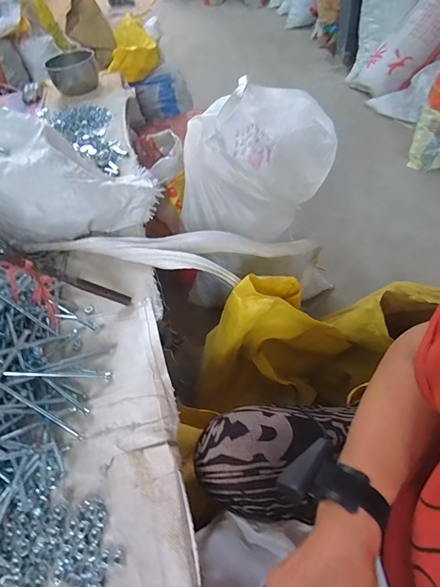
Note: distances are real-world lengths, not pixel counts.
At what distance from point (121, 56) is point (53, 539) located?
1.460 metres

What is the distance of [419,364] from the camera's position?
347mm

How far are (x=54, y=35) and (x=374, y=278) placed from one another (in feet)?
7.491

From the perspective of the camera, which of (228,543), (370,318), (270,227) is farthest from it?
(270,227)

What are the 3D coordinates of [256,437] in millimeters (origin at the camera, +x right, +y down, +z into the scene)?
(44, 176, 435)

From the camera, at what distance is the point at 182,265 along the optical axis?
0.629 m

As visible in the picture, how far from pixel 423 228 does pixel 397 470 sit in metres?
1.243

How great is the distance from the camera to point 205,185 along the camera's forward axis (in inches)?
33.26

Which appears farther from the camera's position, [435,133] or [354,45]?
[354,45]

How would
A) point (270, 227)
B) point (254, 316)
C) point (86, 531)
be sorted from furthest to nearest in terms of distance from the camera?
1. point (270, 227)
2. point (254, 316)
3. point (86, 531)

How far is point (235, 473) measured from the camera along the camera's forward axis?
425mm

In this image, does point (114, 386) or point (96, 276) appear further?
point (96, 276)

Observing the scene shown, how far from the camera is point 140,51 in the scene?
129.2 cm

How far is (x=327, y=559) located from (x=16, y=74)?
101.84 inches

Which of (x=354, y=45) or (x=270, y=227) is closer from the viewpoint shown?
(x=270, y=227)

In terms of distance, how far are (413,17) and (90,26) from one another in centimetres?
136.5

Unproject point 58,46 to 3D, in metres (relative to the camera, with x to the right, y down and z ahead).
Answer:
(-0.937, -1.433, 2.060)

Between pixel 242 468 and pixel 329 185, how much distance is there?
1187 millimetres

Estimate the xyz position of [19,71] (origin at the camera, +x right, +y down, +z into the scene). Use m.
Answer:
(-1.145, -1.264, 2.020)

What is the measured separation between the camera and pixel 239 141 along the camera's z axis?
91.7cm

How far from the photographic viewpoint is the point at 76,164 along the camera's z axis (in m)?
0.653

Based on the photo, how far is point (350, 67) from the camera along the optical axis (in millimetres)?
1861

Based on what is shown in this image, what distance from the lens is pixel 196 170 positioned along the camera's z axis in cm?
83.3
